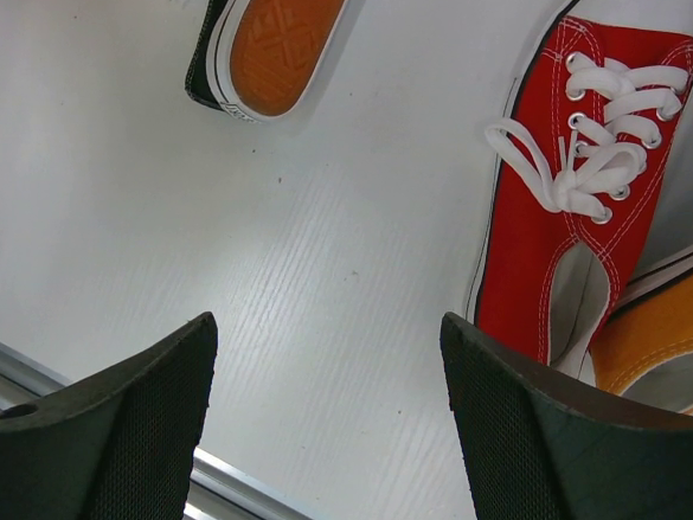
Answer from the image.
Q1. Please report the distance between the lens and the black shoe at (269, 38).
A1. 26.8 centimeters

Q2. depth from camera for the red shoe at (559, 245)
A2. 25.9 centimeters

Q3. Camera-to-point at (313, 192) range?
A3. 31.8 centimeters

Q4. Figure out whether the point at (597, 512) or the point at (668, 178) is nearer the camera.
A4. The point at (597, 512)

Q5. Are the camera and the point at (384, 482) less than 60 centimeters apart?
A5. Yes

